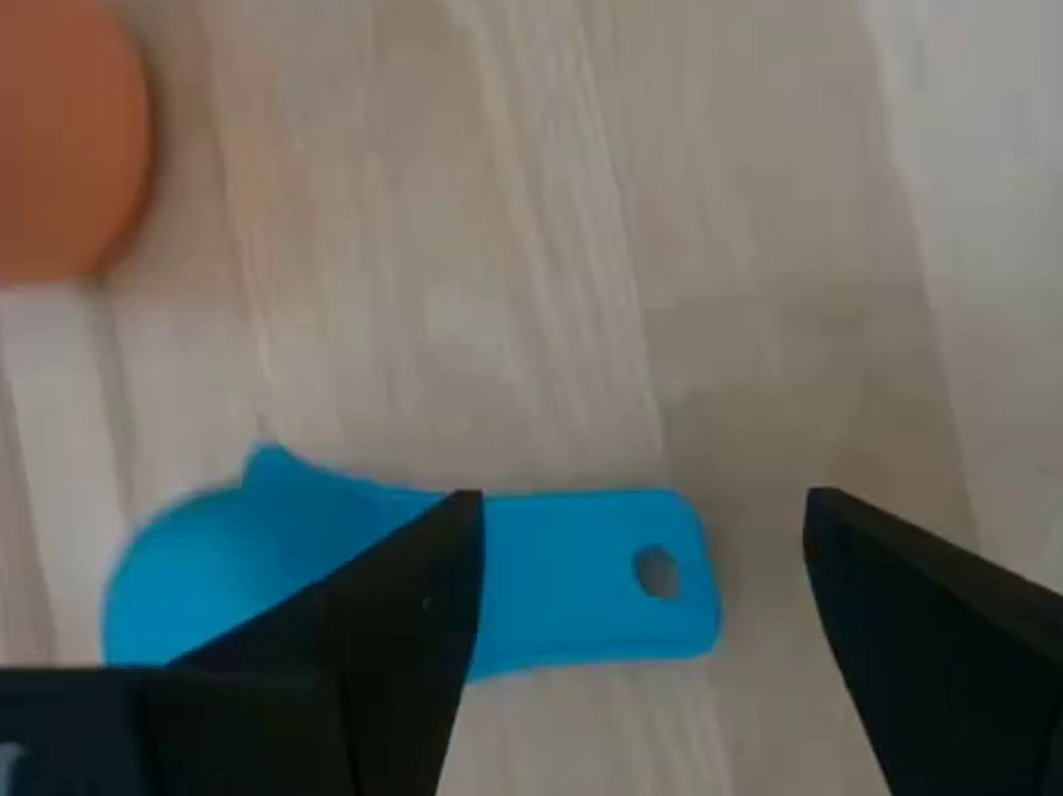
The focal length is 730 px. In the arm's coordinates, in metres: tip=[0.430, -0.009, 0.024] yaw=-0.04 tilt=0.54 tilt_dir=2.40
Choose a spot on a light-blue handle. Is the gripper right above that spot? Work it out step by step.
Light-blue handle: at (559, 593)
Spot straight below the gripper: (676, 498)
Error right in the image: about -0.019 m
Error up in the image: about -0.018 m
Image right, in the arm's axes = (cos(yaw), sin(yaw)) = (cos(-0.04), sin(-0.04)) = (0.999, -0.040)
Image up, in the arm's axes = (-sin(yaw), cos(yaw)) = (0.040, 0.999)
Move = error right * image right + error up * image up = -0.019 * (0.999, -0.040) + (-0.018) * (0.040, 0.999) = (-0.020, -0.017) m
New position = tip + move = (0.430, -0.009) + (-0.020, -0.017) = (0.410, -0.026) m
Distance to move = sqrt((-0.020)^2 + (-0.017)^2) = 0.026 m
Lined up (within 0.02 m)? 0.026 >= 0.02, so no
